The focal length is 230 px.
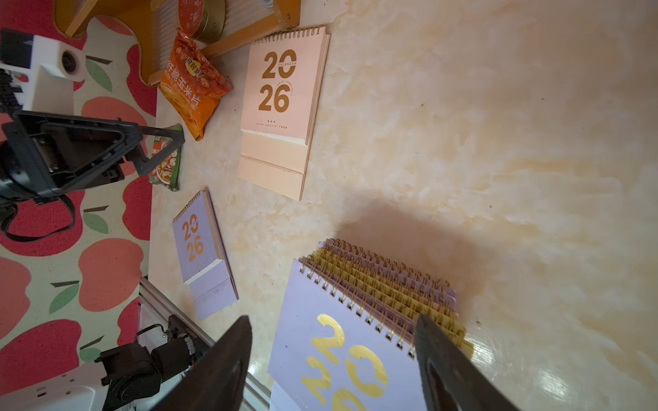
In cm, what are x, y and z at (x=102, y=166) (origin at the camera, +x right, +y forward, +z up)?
(-20.2, 20.4, 2.6)

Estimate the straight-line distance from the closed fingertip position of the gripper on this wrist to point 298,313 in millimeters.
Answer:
128

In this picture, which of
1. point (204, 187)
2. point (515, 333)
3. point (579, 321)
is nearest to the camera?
point (579, 321)

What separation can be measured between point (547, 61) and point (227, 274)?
49.5 centimetres

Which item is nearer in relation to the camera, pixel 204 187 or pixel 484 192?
pixel 484 192

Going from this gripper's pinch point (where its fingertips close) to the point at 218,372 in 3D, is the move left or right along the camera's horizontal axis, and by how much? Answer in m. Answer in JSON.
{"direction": "left", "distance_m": 0.036}

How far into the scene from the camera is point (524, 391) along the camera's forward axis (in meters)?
0.196

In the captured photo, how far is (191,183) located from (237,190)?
0.554 feet

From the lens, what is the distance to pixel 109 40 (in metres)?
0.571

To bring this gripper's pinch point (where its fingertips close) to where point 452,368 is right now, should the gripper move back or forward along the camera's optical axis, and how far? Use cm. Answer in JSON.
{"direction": "back", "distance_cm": 2.4}

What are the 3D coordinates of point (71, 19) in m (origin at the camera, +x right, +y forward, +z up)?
(-0.481, 0.425, 0.308)

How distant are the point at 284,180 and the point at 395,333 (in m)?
0.243

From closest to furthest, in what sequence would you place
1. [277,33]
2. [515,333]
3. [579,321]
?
[579,321], [515,333], [277,33]

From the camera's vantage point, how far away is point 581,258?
0.177m

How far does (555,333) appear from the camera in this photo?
18.5 centimetres

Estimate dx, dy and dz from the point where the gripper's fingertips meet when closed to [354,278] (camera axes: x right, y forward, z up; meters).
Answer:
(0.021, 0.116, -0.017)

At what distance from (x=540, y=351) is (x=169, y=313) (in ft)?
2.351

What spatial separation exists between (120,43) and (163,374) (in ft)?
2.401

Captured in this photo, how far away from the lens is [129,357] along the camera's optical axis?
411 mm

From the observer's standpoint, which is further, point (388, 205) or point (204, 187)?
point (204, 187)

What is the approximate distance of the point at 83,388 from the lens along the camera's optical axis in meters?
0.349

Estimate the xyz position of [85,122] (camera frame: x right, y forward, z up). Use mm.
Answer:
(-221, 207, 64)

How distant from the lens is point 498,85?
8.05 inches

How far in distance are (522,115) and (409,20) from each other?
0.482 feet

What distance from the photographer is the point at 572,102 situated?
17.9 centimetres

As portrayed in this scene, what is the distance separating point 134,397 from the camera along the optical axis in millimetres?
398

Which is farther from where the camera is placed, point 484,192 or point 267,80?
point 267,80
